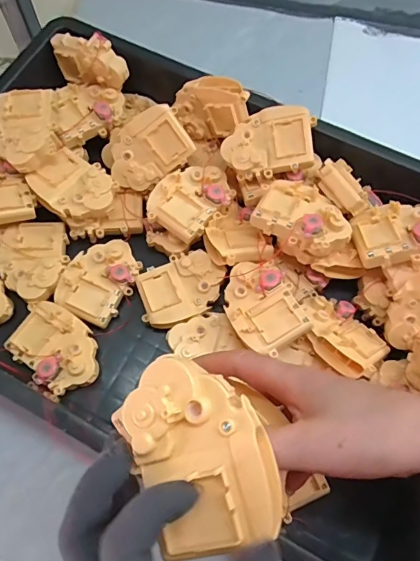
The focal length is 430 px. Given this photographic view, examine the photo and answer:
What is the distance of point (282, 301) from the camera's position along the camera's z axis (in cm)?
44.1

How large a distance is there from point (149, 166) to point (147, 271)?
0.399ft

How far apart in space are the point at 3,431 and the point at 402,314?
422mm

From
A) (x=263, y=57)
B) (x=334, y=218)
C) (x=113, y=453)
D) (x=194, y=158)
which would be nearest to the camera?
(x=113, y=453)

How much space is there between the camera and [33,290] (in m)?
0.468

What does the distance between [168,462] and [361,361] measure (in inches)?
10.04

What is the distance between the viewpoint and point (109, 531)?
0.630ft

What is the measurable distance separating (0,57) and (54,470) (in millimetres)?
590

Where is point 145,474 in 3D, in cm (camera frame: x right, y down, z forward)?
(-3.4, 10.3, 23.1)

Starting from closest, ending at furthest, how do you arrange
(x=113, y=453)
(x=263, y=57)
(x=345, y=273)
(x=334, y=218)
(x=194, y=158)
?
(x=113, y=453), (x=334, y=218), (x=345, y=273), (x=194, y=158), (x=263, y=57)

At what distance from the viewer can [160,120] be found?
18.82 inches

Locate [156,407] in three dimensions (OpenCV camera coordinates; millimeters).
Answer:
(-27, 66, 225)

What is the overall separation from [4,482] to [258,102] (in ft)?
1.610

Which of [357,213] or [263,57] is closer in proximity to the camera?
[357,213]

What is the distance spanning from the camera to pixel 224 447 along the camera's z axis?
21.5cm

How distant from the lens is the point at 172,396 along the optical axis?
0.741 ft

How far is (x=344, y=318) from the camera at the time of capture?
46.7 cm

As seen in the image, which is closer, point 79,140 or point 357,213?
point 357,213

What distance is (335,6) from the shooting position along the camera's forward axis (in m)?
0.716

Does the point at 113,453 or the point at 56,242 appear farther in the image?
the point at 56,242

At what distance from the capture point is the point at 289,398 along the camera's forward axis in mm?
261

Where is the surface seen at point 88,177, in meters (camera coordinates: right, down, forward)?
(-0.136, -0.116, 0.486)

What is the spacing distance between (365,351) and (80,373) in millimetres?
284
